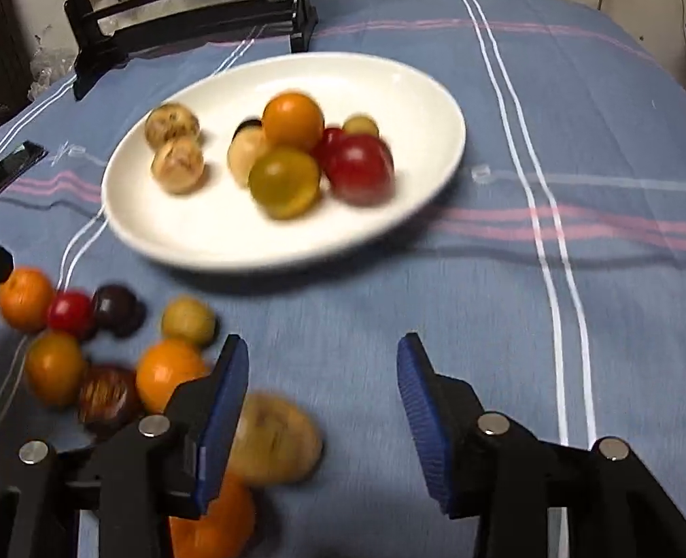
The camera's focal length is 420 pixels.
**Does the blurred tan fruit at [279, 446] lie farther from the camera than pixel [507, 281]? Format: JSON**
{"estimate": false}

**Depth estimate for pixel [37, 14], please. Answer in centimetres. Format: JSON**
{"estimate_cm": 103.7}

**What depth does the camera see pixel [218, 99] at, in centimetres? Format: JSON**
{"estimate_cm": 33.7}

